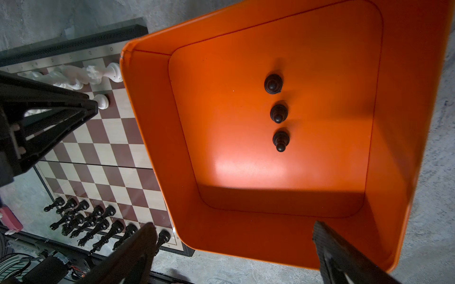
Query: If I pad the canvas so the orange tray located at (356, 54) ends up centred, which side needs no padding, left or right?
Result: Left.
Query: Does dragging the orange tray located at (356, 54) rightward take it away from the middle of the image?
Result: Yes.
